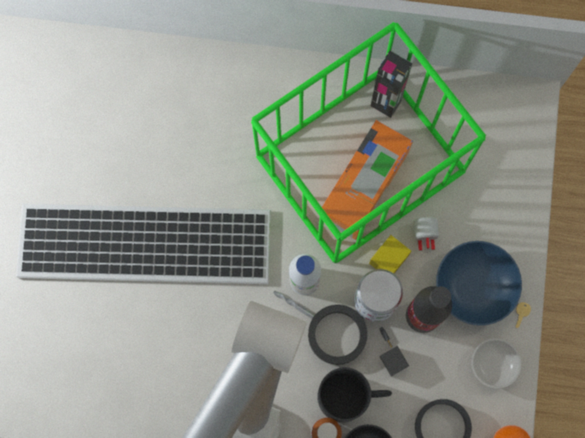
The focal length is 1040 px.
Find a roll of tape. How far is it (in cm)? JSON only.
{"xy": [351, 314], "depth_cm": 175.9}
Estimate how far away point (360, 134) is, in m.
1.853
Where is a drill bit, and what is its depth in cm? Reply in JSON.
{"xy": [294, 304], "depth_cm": 178.0}
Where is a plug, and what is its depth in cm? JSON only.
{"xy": [425, 231], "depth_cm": 177.4}
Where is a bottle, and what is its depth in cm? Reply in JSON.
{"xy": [429, 309], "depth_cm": 160.8}
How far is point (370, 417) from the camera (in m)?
1.746
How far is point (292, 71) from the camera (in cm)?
187.9
